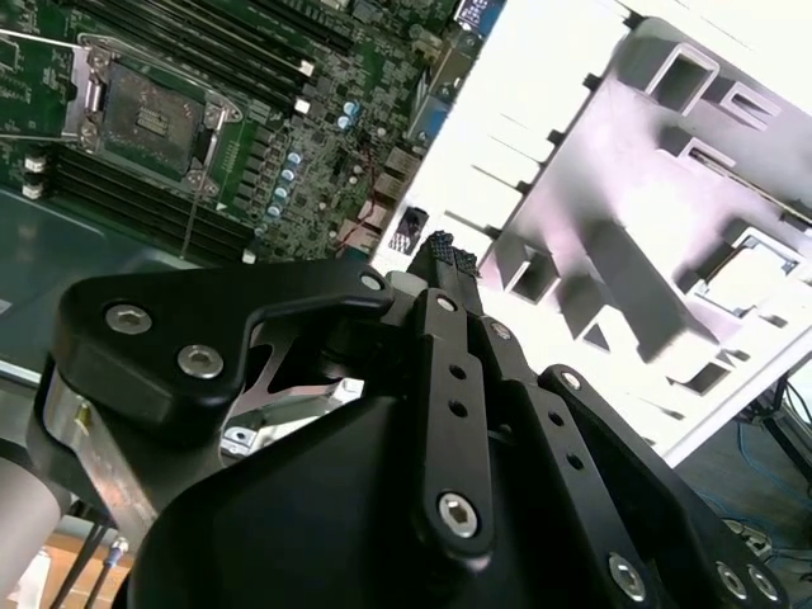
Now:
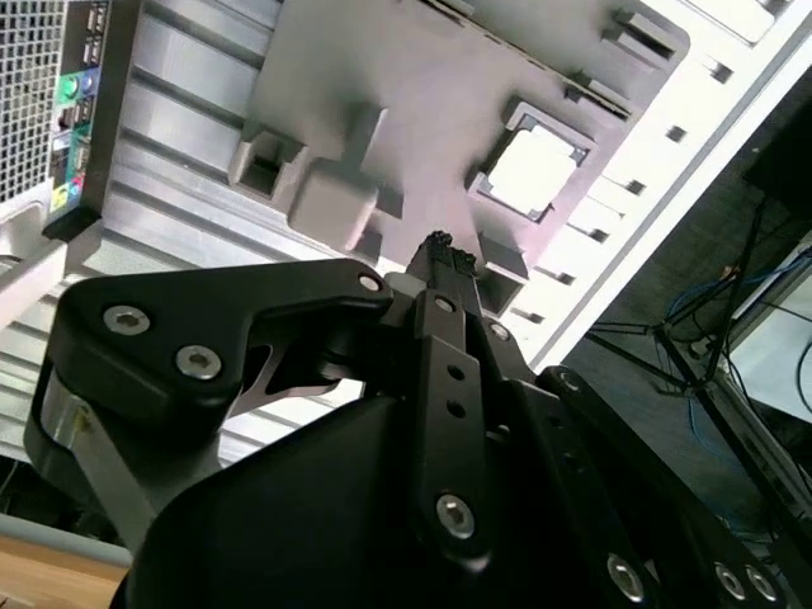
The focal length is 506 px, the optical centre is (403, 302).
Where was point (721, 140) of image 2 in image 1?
out of view
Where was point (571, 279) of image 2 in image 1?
[746, 357]
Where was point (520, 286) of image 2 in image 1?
[727, 372]
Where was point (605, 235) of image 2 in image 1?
[784, 322]
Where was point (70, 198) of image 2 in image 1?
hidden
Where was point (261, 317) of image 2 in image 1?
on the gripper
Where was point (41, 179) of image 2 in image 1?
hidden
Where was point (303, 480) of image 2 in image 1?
on the gripper
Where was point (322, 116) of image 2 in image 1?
[569, 230]
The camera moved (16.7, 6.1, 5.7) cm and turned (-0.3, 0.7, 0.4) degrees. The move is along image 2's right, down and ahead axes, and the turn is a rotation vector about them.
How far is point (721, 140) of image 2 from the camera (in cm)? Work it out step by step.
Match in image 1: out of view, so can't triangulate
Depth by eye ~ 32.0 cm
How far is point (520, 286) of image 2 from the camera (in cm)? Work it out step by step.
Match in image 1: (727, 372)
Lens distortion: small
Without the rotation = (727, 372) rotated by (0.3, -0.7, -0.4) degrees = (719, 367)
Parallax in x = 719 - 520 = 199 px
Pixels from centre = 719 - 403 = 316 px
Depth = (focal length * move right - pixels from centre * move ahead) / parallax = (506 * 16.7 - 316 * 5.7) / 199 = (8450.2 - 1801.2) / 199 = 6649 / 199 = 33.4 cm
